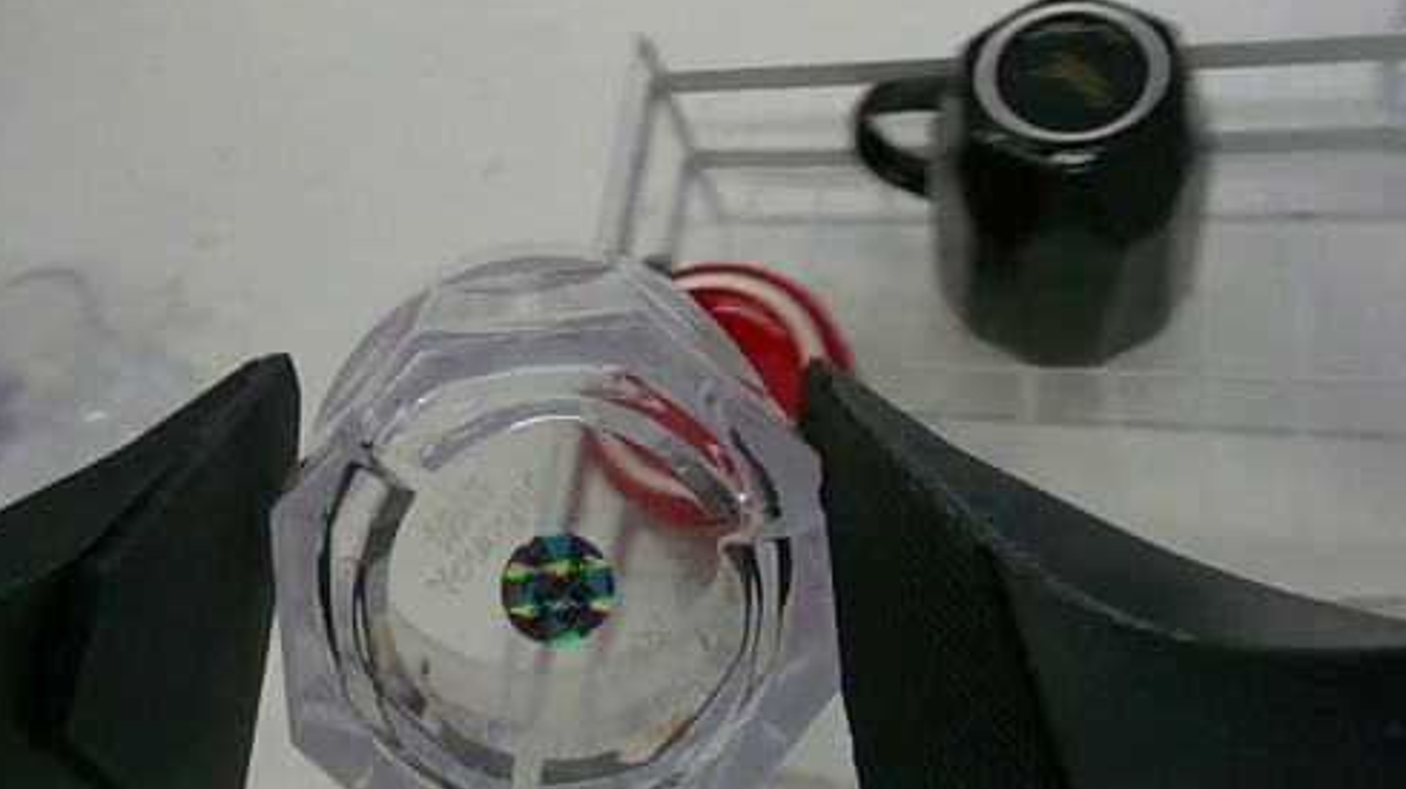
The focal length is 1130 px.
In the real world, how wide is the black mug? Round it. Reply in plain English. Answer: My estimate is 9cm.
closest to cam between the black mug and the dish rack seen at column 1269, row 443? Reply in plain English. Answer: The black mug is the nearer one.
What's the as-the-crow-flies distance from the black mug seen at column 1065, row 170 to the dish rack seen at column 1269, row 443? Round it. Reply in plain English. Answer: My estimate is 17cm.
